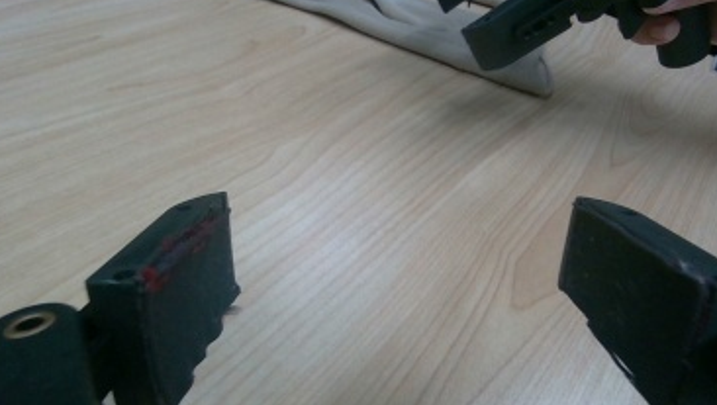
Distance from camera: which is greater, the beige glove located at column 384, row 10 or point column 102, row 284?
the beige glove located at column 384, row 10

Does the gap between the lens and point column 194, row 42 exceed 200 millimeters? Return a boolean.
true

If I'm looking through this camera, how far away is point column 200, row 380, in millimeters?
around 132 millimeters

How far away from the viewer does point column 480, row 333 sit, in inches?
around 6.2 inches

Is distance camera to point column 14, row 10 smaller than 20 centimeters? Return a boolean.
false

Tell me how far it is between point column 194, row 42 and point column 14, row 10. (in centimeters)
around 11.7 centimeters

